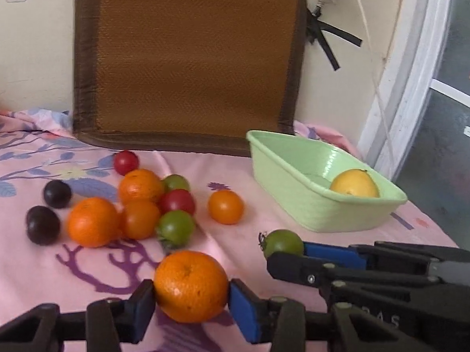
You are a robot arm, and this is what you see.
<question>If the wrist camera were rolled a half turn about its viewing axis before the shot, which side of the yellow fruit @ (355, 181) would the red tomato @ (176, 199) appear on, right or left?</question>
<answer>Right.</answer>
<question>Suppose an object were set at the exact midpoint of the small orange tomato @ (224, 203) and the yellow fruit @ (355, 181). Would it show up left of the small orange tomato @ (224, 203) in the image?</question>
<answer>No.</answer>
